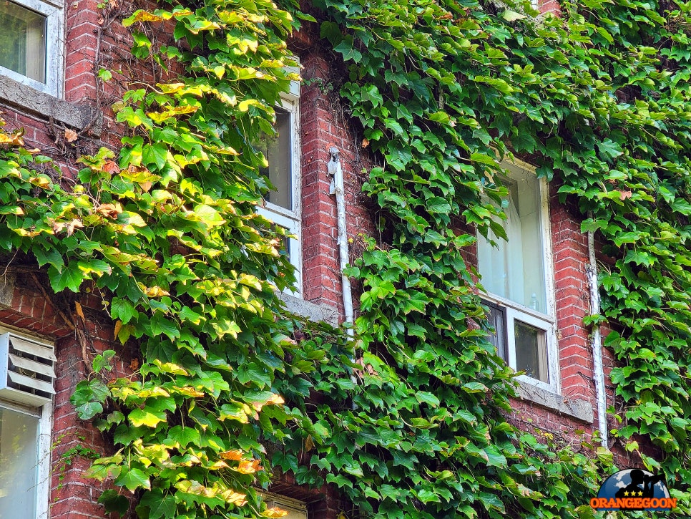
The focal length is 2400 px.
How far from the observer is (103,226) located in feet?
45.8

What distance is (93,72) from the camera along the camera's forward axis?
51.3ft

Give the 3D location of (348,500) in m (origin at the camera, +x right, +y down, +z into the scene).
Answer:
(0.02, 1.69, 16.82)

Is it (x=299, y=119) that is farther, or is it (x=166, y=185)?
(x=299, y=119)

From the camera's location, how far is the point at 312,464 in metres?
16.4

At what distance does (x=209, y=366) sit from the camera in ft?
47.2

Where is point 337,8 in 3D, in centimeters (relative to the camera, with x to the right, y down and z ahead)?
(-7, -201, 1919)

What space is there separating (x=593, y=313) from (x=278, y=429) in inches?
293

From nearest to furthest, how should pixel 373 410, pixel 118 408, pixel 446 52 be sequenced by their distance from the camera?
pixel 118 408, pixel 373 410, pixel 446 52

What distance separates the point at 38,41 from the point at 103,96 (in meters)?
0.74

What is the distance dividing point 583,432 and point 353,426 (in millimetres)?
4121

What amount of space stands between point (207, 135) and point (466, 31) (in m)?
6.06

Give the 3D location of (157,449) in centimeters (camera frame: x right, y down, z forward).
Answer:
(-105, 106, 1342)

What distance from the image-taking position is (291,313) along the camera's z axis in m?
16.9

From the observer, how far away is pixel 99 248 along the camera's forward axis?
13.6 m

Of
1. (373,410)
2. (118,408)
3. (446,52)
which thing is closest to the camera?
(118,408)

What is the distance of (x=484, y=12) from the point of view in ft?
72.1

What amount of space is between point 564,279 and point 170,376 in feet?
28.3

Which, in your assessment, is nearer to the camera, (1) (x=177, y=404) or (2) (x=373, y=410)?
(1) (x=177, y=404)

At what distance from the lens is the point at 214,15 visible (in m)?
16.4

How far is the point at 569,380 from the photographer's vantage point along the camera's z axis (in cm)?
2127

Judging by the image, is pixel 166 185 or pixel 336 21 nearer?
pixel 166 185

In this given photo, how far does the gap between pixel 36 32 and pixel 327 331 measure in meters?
3.00
